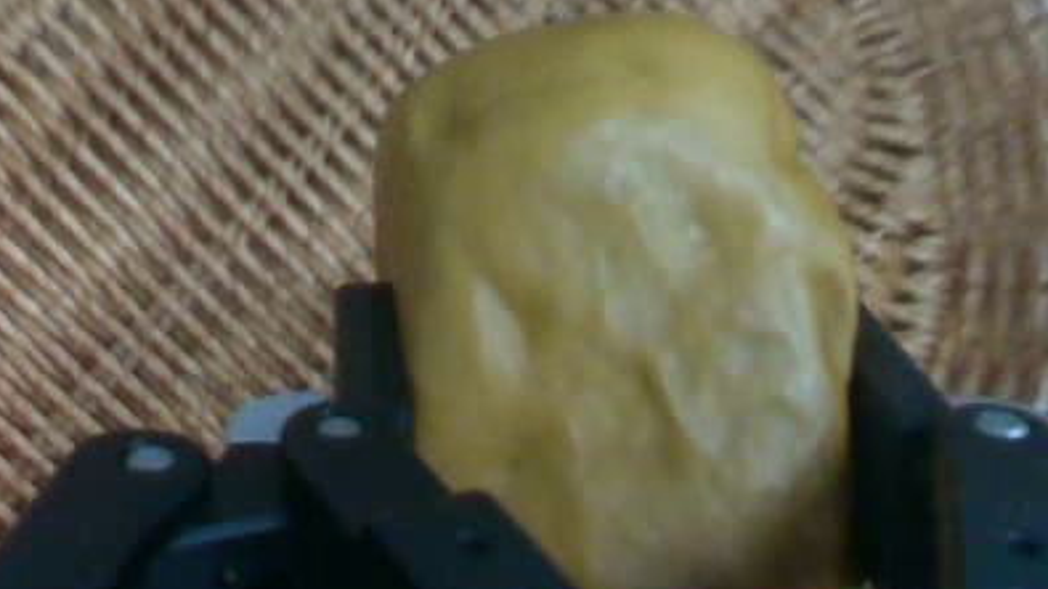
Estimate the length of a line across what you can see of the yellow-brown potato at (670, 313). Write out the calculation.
Real span ~ 4.4 cm
Edge pixels: (401, 313), (855, 313)
Span in the image = 855 - 401 = 454 px
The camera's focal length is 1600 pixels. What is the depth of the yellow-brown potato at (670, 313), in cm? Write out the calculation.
Distance from the camera = focal length * real span / span in the image = 1600 * 4.4 / 454 = 15.5 cm
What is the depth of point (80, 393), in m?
0.28
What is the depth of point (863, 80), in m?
0.29
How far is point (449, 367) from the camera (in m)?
0.15
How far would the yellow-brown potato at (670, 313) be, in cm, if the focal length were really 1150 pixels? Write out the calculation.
Distance from the camera = focal length * real span / span in the image = 1150 * 4.4 / 454 = 11.1 cm
